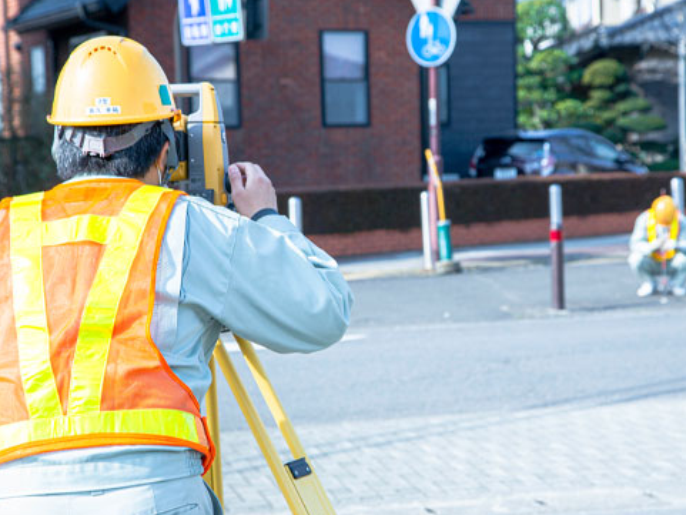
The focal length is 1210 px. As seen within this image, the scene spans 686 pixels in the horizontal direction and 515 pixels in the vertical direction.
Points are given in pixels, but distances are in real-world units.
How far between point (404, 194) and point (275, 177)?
401 cm

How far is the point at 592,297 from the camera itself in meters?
13.4

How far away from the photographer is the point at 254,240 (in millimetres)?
2467

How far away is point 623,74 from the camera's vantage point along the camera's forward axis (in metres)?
36.4

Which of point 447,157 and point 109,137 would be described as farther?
point 447,157

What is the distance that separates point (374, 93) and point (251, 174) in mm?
19673

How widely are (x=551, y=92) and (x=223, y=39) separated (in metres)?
28.5

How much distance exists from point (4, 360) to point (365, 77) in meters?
20.1

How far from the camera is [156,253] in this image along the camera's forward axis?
236 centimetres

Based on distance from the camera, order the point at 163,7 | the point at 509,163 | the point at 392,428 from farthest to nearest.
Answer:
the point at 509,163
the point at 163,7
the point at 392,428

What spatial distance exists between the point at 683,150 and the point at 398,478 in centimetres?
2542

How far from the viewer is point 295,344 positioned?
101 inches

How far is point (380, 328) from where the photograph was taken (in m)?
11.8

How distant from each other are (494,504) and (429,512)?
0.31 meters

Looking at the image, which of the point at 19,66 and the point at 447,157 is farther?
the point at 447,157

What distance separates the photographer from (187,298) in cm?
240

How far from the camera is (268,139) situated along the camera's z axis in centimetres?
2166

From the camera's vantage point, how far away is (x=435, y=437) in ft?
22.8

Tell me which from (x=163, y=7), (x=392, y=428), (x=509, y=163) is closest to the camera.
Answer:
(x=392, y=428)

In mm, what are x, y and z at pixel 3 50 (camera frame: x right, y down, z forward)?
(-6618, -4033, 23831)

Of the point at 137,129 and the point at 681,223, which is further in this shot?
the point at 681,223

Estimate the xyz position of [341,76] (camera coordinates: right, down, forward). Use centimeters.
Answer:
(-3, -329, 2204)

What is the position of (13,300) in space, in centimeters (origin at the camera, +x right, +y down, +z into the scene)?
(-64, 8, 237)
